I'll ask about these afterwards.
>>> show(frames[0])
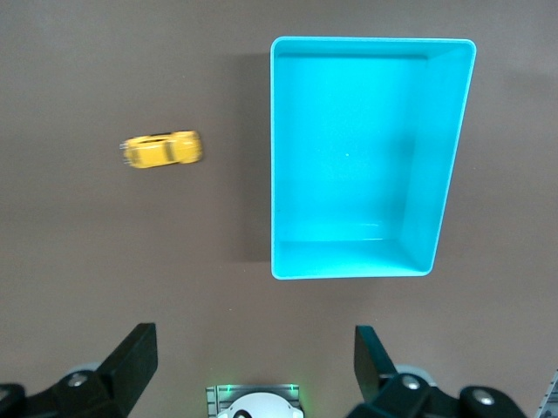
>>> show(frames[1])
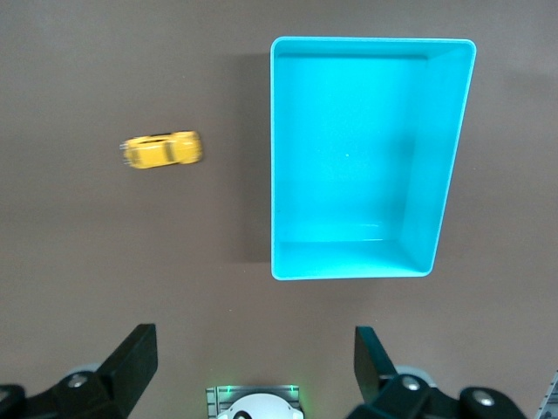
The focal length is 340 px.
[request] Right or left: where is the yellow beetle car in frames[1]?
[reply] left
